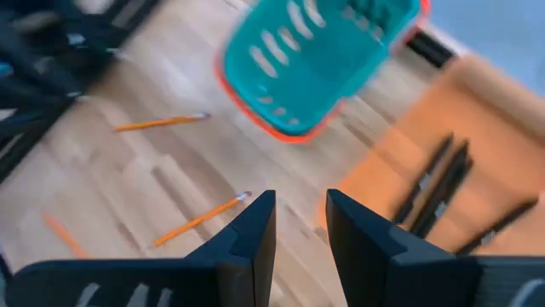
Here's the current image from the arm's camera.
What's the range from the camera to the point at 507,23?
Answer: About 35.1 cm.
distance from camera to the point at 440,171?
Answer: It's about 34.7 cm away.
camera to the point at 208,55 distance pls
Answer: Maybe 45.7 cm.
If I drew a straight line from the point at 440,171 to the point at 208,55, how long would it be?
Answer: roughly 38.8 cm
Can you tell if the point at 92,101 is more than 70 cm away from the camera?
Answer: No
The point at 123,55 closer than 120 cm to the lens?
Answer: Yes
